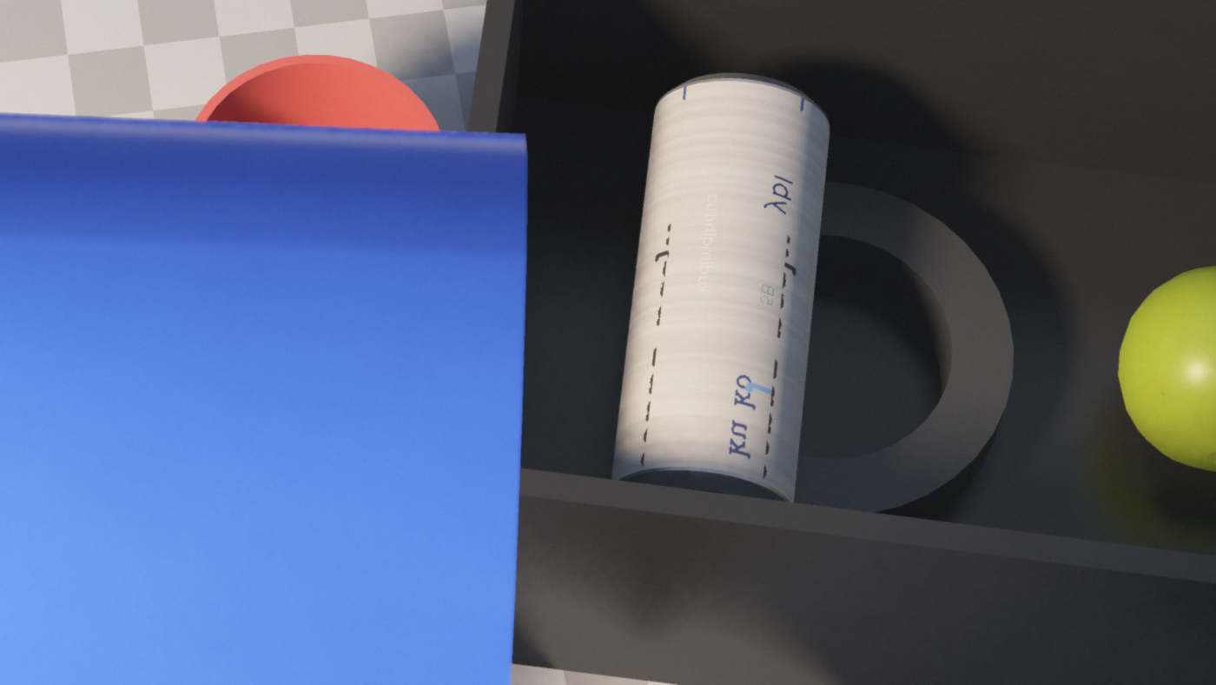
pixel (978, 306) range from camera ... 1.17 m
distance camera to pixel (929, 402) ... 1.18 m
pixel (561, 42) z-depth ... 1.19 m
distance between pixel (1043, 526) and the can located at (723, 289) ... 0.14 m
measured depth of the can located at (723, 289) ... 1.10 m
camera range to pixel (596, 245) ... 1.20 m
